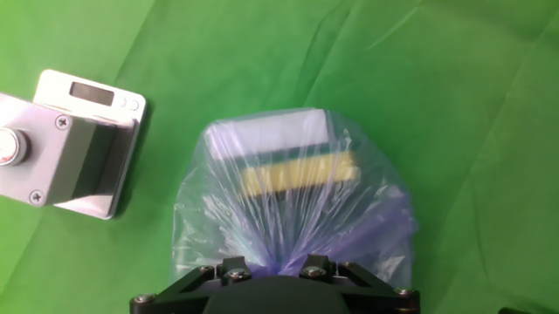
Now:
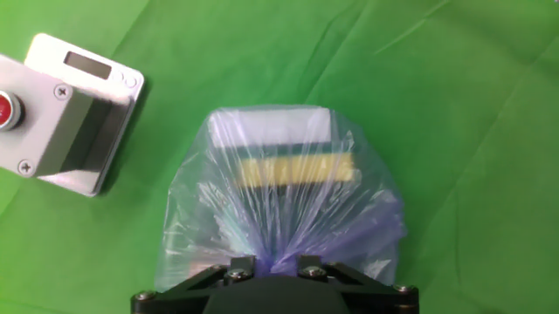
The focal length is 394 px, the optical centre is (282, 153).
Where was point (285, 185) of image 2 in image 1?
[284, 190]
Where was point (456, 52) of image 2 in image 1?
[454, 37]
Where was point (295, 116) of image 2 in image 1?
[290, 120]
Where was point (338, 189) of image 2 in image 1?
[339, 189]
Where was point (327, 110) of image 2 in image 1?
[321, 111]
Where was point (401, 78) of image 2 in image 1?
[399, 70]
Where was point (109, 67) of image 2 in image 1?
[112, 93]
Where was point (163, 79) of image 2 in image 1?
[164, 99]
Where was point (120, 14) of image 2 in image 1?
[117, 42]
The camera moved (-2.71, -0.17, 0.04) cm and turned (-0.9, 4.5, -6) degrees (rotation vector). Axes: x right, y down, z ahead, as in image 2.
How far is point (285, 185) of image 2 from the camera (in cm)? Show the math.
Match in image 1: (284, 190)
Lens distortion: small
Corrected for the turn = (284, 190) rotated by (0.9, -4.5, 6) degrees = (250, 182)
Shift in x = 250 − 285 = -35 px
Pixels from centre = 250 − 282 = -32 px
Depth = (focal length × move right − pixels from centre × move ahead) / shift = (394 × (-2.71) − (-32) × 0.04) / (-35) = (-1067.74 − (-1.28)) / (-35) = -1066.46 / (-35) = 30.5 cm
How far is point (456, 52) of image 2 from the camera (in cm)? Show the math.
Match in image 1: (454, 37)
Lens distortion: small
Corrected for the turn = (454, 37) rotated by (0.9, -4.5, 6) degrees = (430, 51)
Shift in x = 430 − 456 = -26 px
Pixels from centre = 430 − 282 = 148 px
Depth = (focal length × move right − pixels from centre × move ahead) / shift = (394 × (-2.71) − 148 × 0.04) / (-26) = (-1067.74 − 5.92) / (-26) = -1073.66 / (-26) = 41.3 cm
